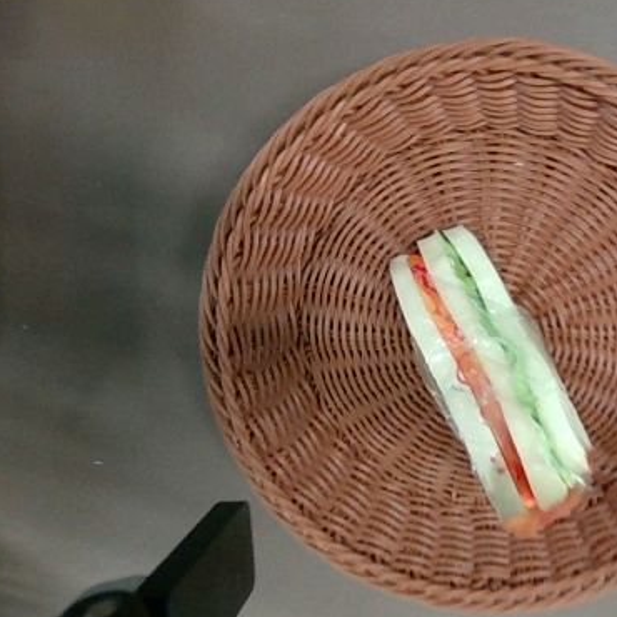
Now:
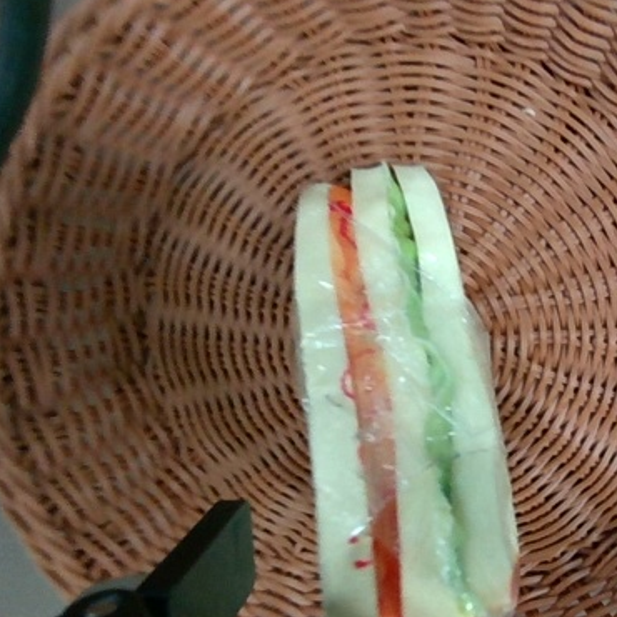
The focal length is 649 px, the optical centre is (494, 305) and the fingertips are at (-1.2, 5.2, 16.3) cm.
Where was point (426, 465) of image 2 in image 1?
[521, 409]
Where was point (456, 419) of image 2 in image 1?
[530, 378]
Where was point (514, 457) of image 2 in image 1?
[573, 391]
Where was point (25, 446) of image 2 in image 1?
[253, 432]
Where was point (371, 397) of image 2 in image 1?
[477, 380]
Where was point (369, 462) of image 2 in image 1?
[488, 416]
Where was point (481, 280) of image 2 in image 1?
[520, 285]
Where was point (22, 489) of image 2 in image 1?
[256, 460]
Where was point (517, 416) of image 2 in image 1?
[571, 365]
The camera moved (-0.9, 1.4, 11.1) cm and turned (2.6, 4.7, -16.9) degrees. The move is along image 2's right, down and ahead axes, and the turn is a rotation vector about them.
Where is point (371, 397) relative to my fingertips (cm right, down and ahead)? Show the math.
Match in image 1: (477, 380)
Lens distortion: small
Without the rotation = (477, 380) rotated by (-2.6, -4.7, 16.9) degrees = (398, 394)
Parallax in x = 398 − 371 = 27 px
Pixels from centre = 398 − 494 = -96 px
Depth = (focal length × move right − pixels from centre × move ahead) / parallax = (649 × (-0.9) − (-96) × 11.1) / 27 = (-584.1 − (-1065.6)) / 27 = 481.5 / 27 = 17.8 cm
Right of the camera = (x − centre x) × depth / focal length = (371 − 494) × 17.8 / 649 = -3.4 cm
Down from the camera = (y − centre y) × depth / focal length = (397 − 305) × 17.8 / 649 = 2.5 cm
From the fingertips = (right, down, depth) − fingertips = (-3.4, 2.5, 17.8) − (-1.2, 5.2, 16.3) = (-2.2, -2.7, 1.5) cm
Between the fingers? no
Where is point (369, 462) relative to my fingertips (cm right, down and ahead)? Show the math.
Match in image 1: (488, 416)
Lens distortion: small
Without the rotation = (488, 416) rotated by (-2.6, -4.7, 16.9) degrees = (398, 432)
Parallax in y = 432 − 462 = -30 px
Pixels from centre = 432 − 305 = 127 px
Depth = (focal length × move down − pixels from centre × move ahead) / parallax = (649 × 1.4 − 127 × 11.1) / (-30) = (908.6 − 1409.7) / (-30) = -501.1 / (-30) = 16.7 cm
Right of the camera = (x − centre x) × depth / focal length = (369 − 494) × 16.7 / 649 = -3.2 cm
Down from the camera = (y − centre y) × depth / focal length = (462 − 305) × 16.7 / 649 = 4.0 cm
From the fingertips = (right, down, depth) − fingertips = (-3.2, 4.0, 16.7) − (-1.2, 5.2, 16.3) = (-2.0, -1.2, 0.4) cm
Between the fingers? maybe
